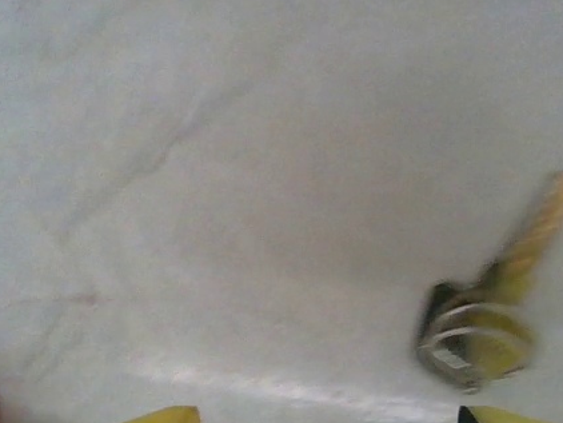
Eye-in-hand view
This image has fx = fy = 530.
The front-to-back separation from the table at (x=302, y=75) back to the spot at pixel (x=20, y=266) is 3.0 cm.
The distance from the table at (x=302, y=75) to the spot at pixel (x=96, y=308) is 8.0 cm.
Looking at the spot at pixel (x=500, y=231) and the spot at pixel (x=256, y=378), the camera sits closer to the spot at pixel (x=500, y=231).
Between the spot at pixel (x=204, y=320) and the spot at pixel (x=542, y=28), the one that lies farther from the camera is the spot at pixel (x=204, y=320).
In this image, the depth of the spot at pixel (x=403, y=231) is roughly 11.3 cm.
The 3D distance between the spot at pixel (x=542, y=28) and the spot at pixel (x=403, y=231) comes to 4.8 cm.
